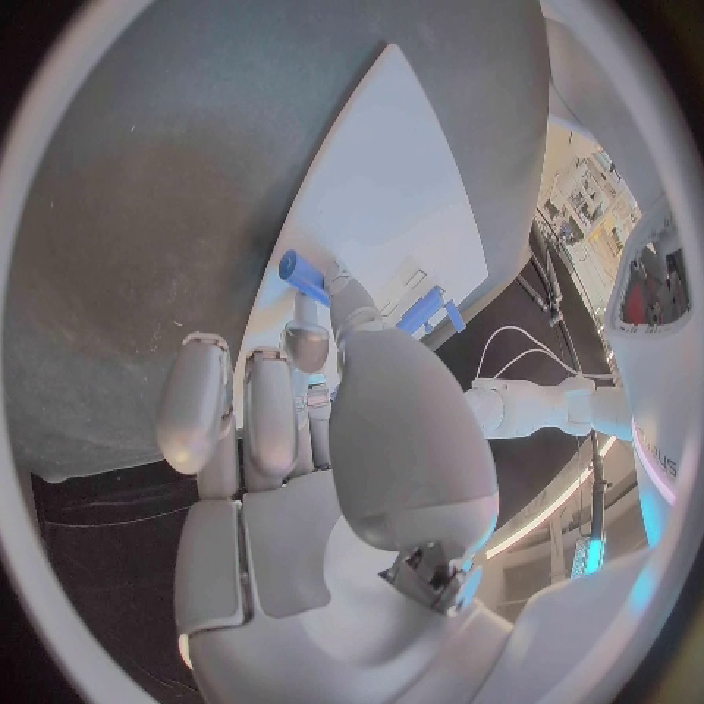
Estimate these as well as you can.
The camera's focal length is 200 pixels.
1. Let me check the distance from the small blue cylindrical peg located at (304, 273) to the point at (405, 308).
approximately 13.9 cm
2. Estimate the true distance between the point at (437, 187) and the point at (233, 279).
approximately 13.9 cm
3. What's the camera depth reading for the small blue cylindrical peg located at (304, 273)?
approximately 10.8 cm
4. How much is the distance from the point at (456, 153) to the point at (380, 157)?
approximately 6.0 cm
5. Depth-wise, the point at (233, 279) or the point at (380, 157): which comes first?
the point at (380, 157)
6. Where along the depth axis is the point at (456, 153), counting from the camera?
approximately 9.1 cm
